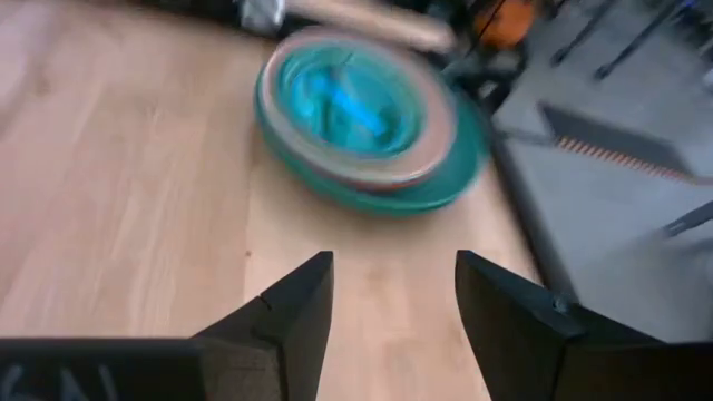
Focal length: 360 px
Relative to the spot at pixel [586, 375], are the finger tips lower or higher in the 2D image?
higher
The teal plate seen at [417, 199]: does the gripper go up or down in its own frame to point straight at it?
down
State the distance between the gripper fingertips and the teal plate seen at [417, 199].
230 mm
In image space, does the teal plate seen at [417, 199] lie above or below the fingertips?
above
